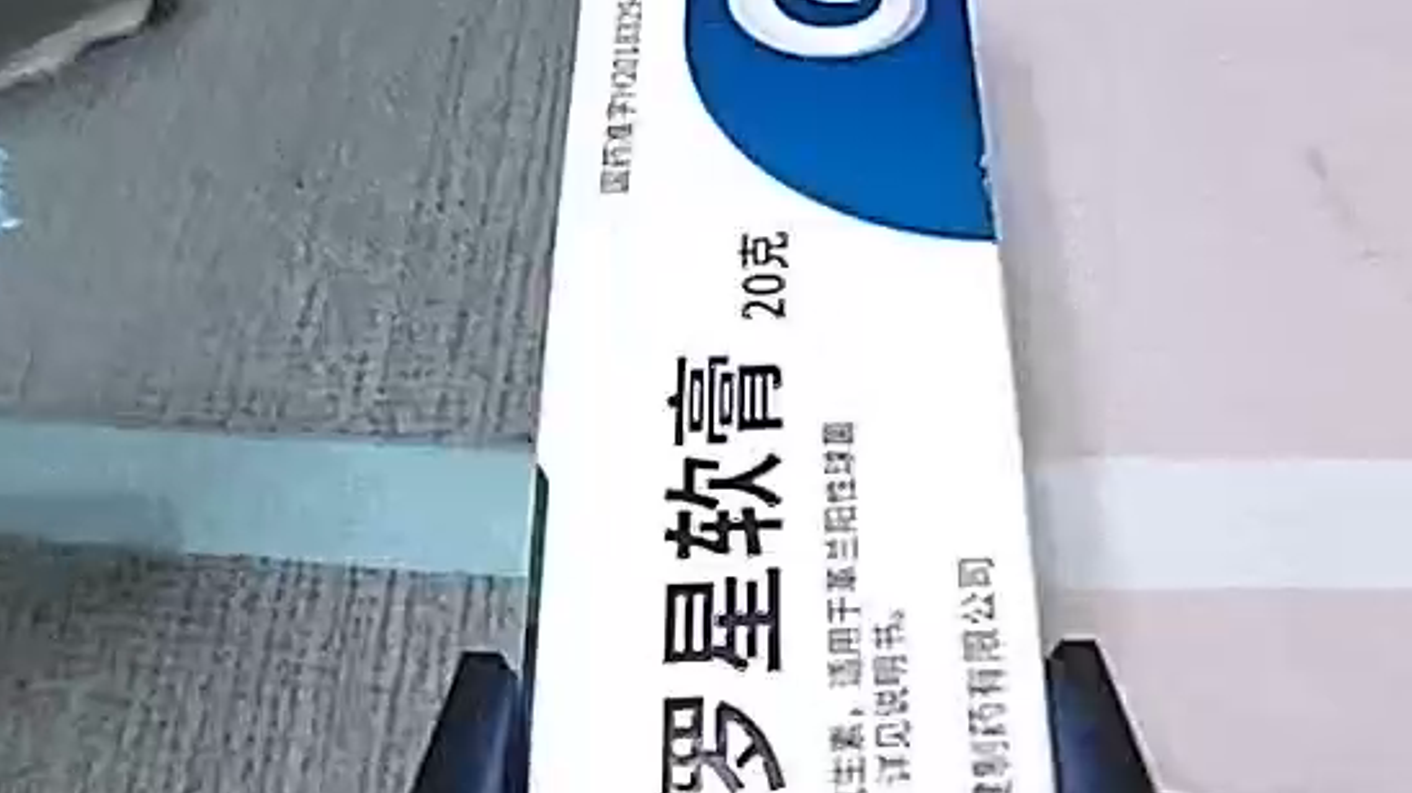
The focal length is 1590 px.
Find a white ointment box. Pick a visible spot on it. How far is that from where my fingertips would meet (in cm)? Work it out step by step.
Where the fingertips would meet: pixel (810, 725), depth ≈ 12.9 cm
White ointment box: pixel (792, 477), depth ≈ 12.5 cm
Forward = object depth - fingertip depth = 12.5 - 12.9 = -0.4 cm
Right of the fingertips ≈ -0.2 cm
Down from the fingertips ≈ -2.2 cm
Straight-line distance = sqrt(forward^2 + right^2 + down^2) = sqrt((-0.4)^2 + (-0.2)^2 + (-2.2)^2) = 2.2 cm
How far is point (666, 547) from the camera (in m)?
0.12
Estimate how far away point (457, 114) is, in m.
0.20
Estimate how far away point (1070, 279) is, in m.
0.17
